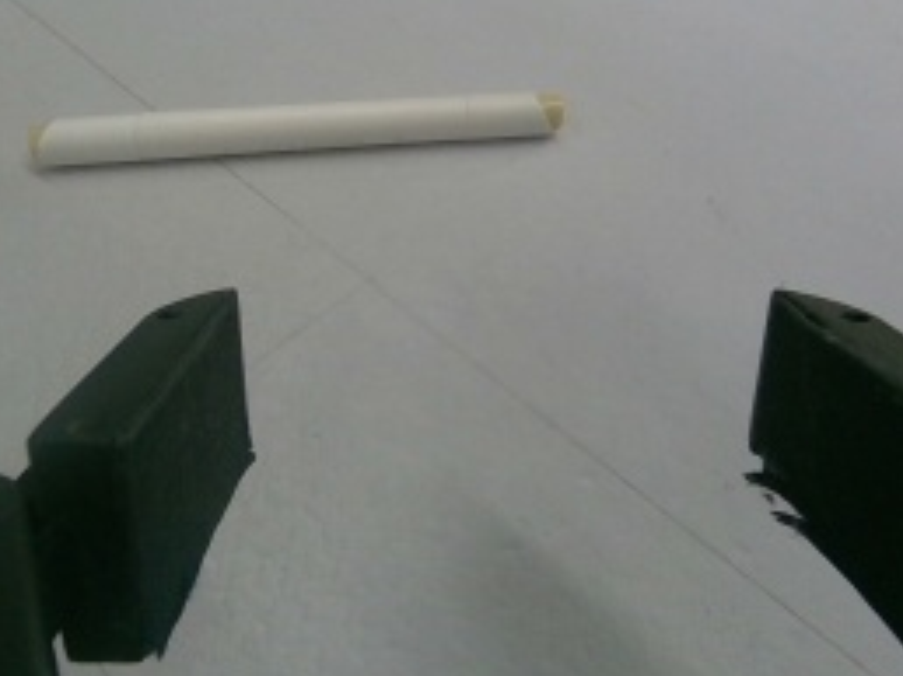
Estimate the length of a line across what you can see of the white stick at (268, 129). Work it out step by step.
Actual size ≈ 14.6 cm
Edge pixels: (33, 144), (560, 111)
Apparent size = √((560 − 33)² + (144 − 111)²) = 528 px
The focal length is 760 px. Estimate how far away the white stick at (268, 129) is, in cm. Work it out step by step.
Distance = focal length × actual size ÷ apparent size = 760 × 14.6 ÷ 528 = 21.0 cm
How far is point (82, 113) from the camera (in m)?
0.23
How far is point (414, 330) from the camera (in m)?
0.18
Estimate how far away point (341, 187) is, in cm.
20.9
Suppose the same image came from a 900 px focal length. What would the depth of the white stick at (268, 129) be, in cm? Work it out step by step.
Distance = focal length × actual size ÷ apparent size = 900 × 14.6 ÷ 528 = 24.9 cm
